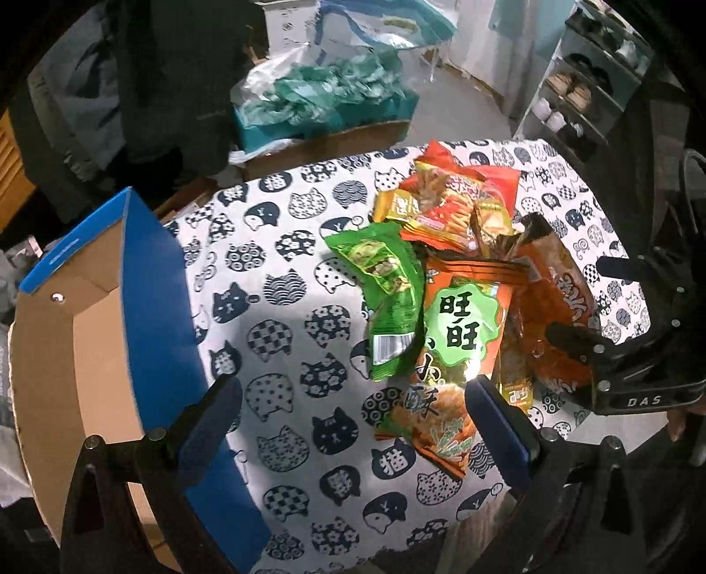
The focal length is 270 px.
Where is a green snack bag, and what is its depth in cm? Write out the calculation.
Pixel: (386, 264)
Edge pixels: (364, 228), (406, 351)
Apparent size = √((406 − 364)² + (351 − 228)²) = 130 px
True size ≈ 10.9 cm
Distance from the camera = focal length × true size ÷ apparent size = 270 × 10.9 ÷ 130 = 22.6 cm
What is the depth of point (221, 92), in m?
0.280
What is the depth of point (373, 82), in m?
0.342
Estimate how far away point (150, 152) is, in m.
0.374
